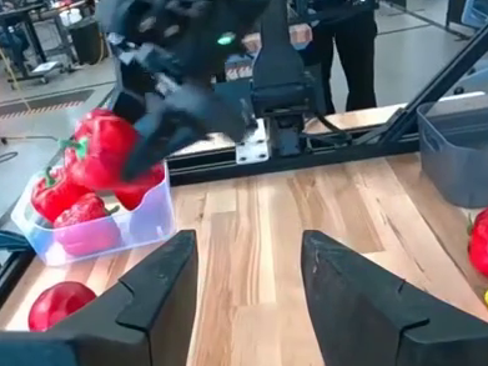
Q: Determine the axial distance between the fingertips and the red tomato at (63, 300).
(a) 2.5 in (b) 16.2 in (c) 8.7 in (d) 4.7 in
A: c
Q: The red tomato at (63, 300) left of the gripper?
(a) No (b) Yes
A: b
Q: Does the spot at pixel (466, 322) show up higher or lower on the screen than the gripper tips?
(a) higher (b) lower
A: b
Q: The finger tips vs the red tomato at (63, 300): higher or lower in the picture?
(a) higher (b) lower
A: a
